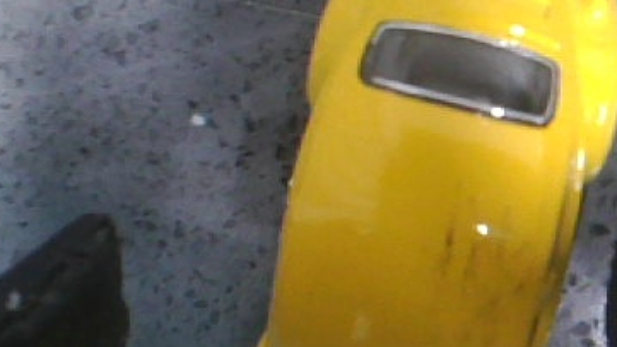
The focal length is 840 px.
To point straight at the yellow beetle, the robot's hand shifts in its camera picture up.
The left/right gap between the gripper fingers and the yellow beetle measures 1 centimeter right.
